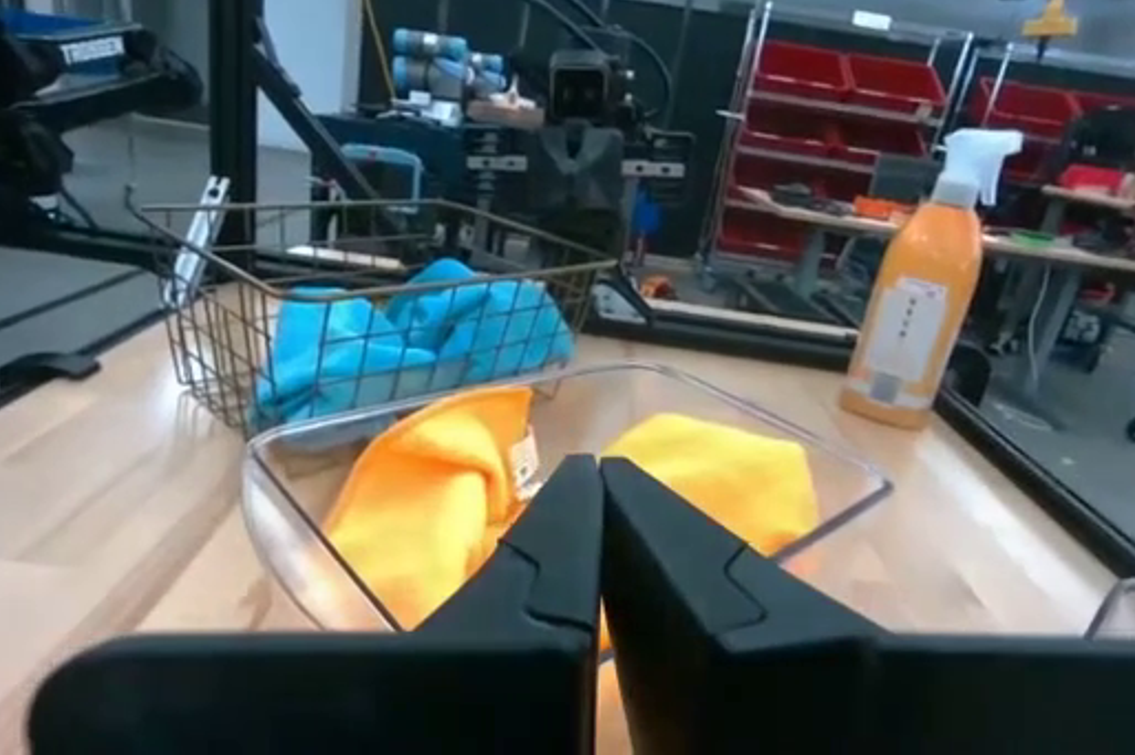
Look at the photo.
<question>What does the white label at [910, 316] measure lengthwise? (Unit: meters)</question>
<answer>0.081</answer>
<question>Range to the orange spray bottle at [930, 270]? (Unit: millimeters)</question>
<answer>582</answer>
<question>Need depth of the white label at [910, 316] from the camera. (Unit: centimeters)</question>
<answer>59.2</answer>
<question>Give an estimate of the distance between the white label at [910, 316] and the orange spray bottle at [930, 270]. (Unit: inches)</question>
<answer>1.6</answer>
